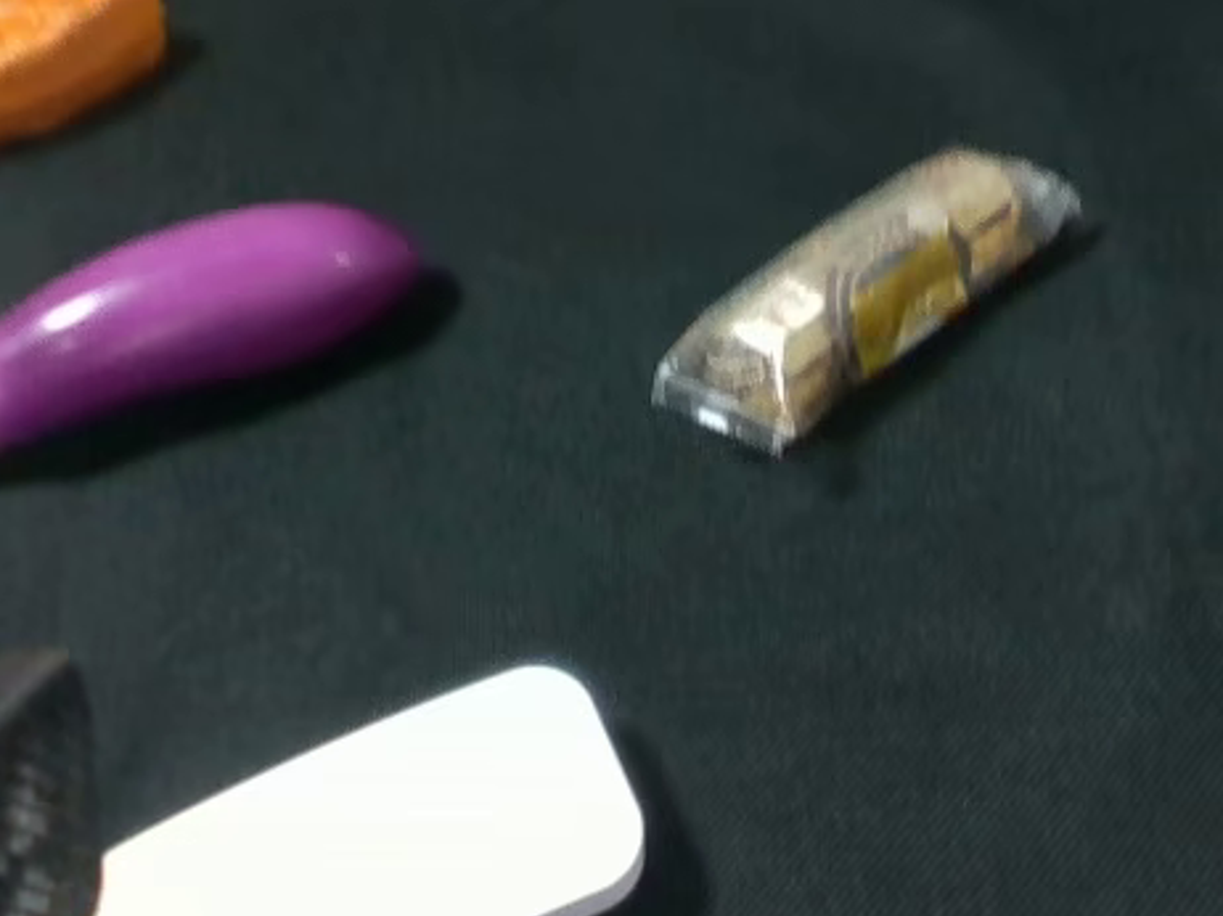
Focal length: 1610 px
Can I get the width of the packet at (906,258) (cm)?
4.5 cm

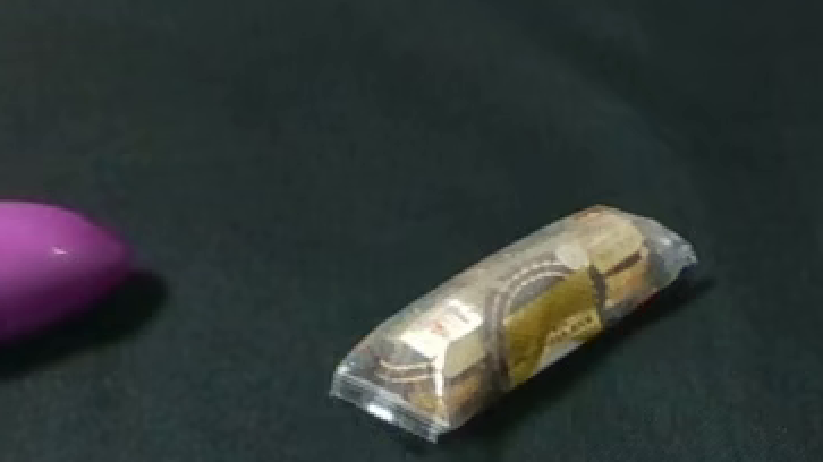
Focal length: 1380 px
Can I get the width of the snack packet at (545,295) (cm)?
4.3 cm

